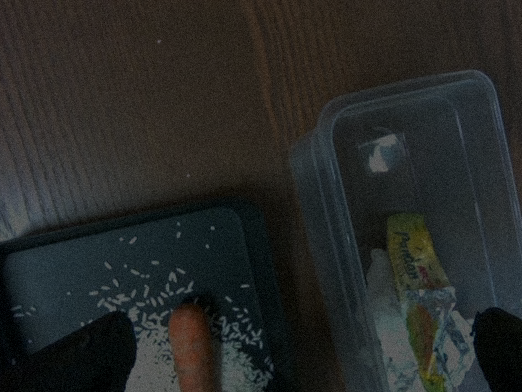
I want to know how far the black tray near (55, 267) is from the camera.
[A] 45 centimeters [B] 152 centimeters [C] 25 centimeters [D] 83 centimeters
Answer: C
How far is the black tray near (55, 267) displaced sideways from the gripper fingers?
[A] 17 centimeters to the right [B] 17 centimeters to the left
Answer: B
